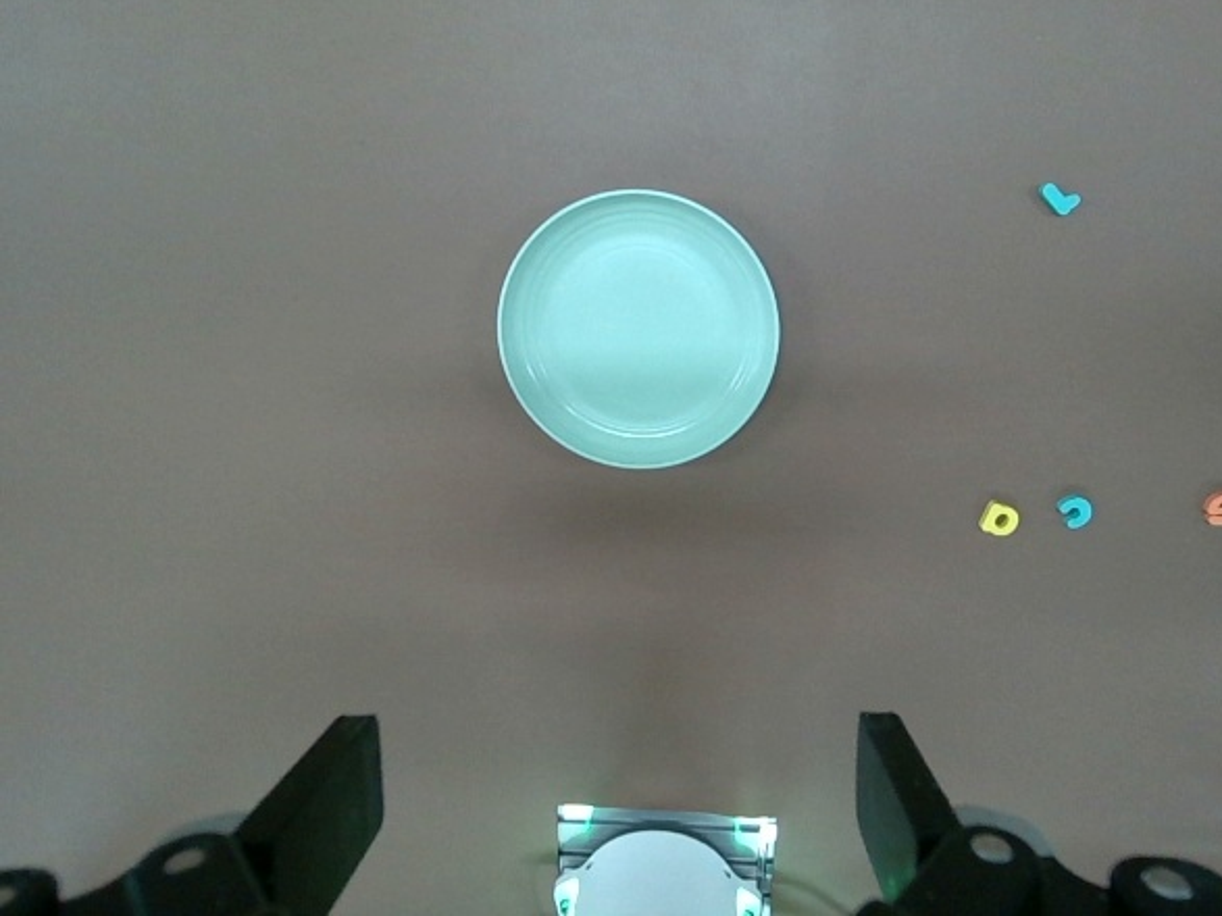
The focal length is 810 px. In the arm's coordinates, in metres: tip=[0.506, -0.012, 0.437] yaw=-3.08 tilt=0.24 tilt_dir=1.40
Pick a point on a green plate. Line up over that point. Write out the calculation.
Green plate: pixel (638, 327)
Spot straight below the gripper: (691, 320)
Offset right in the picture ≈ -0.038 m
Offset up in the picture ≈ -0.006 m
Picture right, in the arm's axes = (cos(yaw), sin(yaw)) = (cos(-3.08), sin(-3.08)) = (-0.998, -0.062)
Picture up, in the arm's axes = (-sin(yaw), cos(yaw)) = (0.062, -0.998)
Move = offset right × picture right + offset up × picture up = -0.038 × (-0.998, -0.062) + (-0.006) × (0.062, -0.998) = (0.038, 0.008) m
Target = tip + move = (0.506, -0.012) + (0.038, 0.008) = (0.544, -0.004) m
Length of the move = √(0.038² + 0.008²) = 0.039 m
Lined up before the move (within 0.02 m)? 0.039 ≥ 0.02, so no
